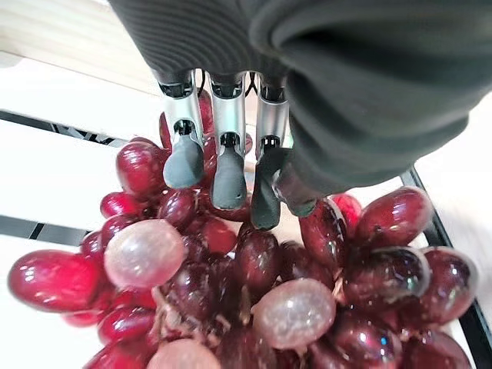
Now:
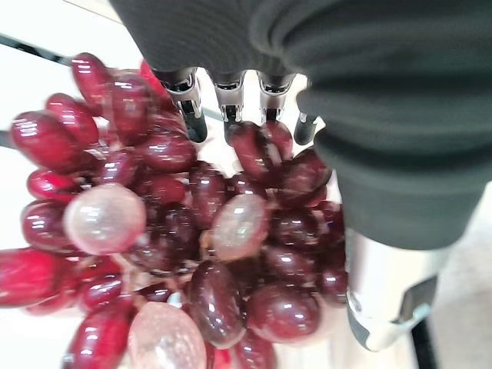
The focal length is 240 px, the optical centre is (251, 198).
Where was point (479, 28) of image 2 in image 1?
on the gripper
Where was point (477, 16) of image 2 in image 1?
on the gripper
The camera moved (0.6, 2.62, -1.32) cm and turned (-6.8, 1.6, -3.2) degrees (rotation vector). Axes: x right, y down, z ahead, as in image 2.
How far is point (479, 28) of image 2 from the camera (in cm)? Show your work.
Same point in image 1: it moves with the camera, so can't triangulate
Depth by eye ~ 3.1 cm
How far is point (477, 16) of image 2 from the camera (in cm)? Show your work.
Same point in image 1: it moves with the camera, so can't triangulate
Depth by eye ~ 3.0 cm
